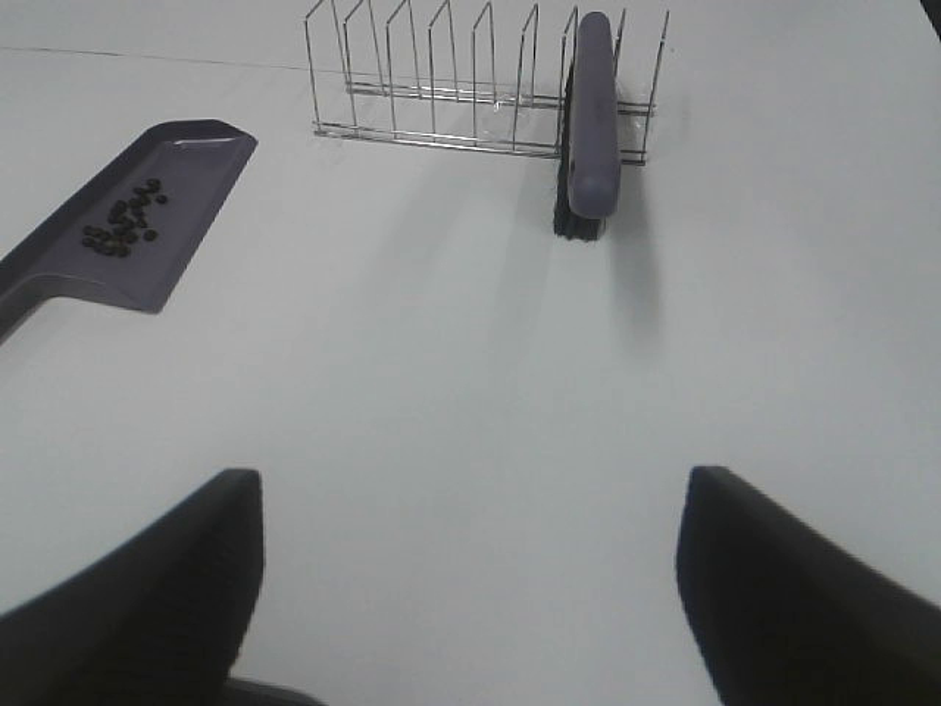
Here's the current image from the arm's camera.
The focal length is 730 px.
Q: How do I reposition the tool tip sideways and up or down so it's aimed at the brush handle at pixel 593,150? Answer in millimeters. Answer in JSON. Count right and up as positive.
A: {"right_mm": 73, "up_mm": 19}
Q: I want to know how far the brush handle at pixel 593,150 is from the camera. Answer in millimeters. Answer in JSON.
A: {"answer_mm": 403}
